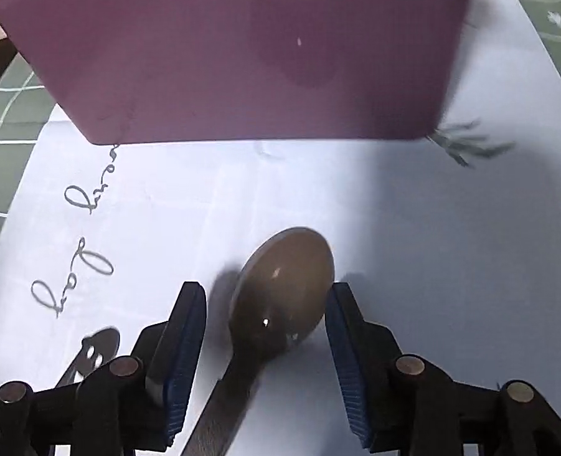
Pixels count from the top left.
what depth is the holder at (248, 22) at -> Looks like 4.2 inches.
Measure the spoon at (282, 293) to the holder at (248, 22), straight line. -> Around 3.6 inches.
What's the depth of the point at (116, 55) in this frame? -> Maybe 4.8 inches.
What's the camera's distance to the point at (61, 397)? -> It's 2.8 inches away.
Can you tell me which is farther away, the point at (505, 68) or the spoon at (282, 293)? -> The point at (505, 68), by depth.
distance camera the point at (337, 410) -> About 4.5 inches from the camera.
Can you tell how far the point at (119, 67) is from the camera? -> Somewhere near 5.1 inches.
